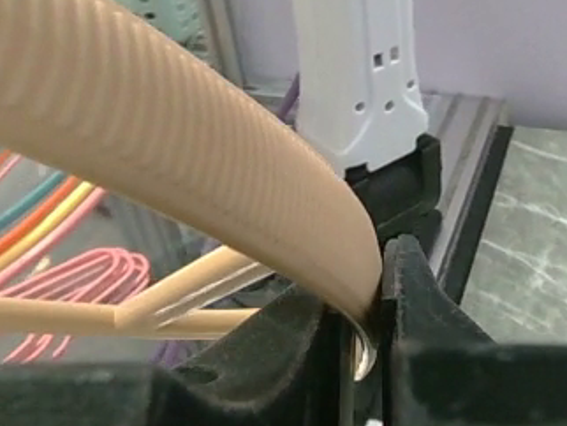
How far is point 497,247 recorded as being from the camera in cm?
53.2

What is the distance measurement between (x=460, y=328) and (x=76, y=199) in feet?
1.873

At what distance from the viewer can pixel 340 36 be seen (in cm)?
33.2

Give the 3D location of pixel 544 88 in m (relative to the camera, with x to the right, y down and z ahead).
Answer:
(0.260, -0.124, 0.655)

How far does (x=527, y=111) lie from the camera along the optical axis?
680 mm

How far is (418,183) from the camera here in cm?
40.6

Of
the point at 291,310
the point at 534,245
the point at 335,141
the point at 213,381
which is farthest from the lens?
the point at 534,245

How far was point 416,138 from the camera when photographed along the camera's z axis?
390mm

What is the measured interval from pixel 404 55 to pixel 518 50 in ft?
1.140

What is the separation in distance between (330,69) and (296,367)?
285 mm

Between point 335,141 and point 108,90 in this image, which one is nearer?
point 108,90

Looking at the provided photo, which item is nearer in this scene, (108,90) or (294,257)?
(108,90)

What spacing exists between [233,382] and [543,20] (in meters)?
0.624

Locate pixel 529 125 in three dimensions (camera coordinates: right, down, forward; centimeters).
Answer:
(25.5, -9.0, 69.0)

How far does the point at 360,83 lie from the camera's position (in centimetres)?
34.6

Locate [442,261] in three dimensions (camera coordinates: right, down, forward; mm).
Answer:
(124, 38, 531)

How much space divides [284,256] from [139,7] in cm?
84.1

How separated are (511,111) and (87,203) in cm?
41.7

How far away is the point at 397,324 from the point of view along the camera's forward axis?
9.3 cm

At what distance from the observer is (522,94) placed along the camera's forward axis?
0.672 metres

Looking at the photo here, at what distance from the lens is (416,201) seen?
41.2 cm

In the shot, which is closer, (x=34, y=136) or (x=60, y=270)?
(x=34, y=136)

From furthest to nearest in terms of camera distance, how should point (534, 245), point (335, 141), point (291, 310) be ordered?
point (534, 245) > point (335, 141) > point (291, 310)
